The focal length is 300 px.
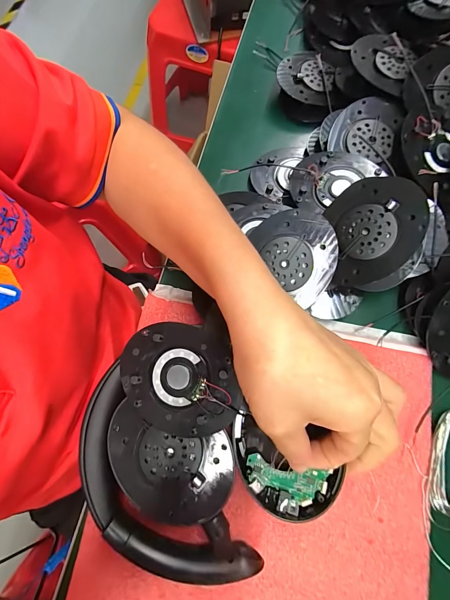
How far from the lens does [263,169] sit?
0.29m

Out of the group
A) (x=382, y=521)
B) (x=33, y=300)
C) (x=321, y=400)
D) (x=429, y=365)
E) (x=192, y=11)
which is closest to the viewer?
(x=321, y=400)

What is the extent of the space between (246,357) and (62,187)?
18.4 cm

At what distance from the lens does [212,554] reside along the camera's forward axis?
201 mm

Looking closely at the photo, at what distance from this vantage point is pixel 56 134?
18.4cm

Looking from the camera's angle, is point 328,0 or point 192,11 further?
point 192,11

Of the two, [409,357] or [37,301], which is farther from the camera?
[409,357]

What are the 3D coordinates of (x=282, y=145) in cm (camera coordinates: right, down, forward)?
(5.7, -15.6, 30.1)

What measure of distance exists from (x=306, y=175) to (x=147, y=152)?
137 mm

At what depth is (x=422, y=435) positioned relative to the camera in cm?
23.7

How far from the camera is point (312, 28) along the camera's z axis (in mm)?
327

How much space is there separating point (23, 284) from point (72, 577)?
200 millimetres

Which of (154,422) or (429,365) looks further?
(429,365)

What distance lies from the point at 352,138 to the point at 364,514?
295 mm

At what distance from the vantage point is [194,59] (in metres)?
0.71

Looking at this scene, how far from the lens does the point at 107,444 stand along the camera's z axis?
0.674 feet

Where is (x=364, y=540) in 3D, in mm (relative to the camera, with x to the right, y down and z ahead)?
(94, 163, 221)

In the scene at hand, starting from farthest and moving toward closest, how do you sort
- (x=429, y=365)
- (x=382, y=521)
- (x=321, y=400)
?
(x=429, y=365)
(x=382, y=521)
(x=321, y=400)

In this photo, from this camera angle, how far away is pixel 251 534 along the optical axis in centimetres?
21.9

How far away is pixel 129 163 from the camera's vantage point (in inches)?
8.67

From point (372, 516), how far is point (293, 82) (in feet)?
1.22

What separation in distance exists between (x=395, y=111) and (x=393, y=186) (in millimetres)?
98

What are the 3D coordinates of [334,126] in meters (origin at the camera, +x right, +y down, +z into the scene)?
(0.100, -0.161, 0.276)
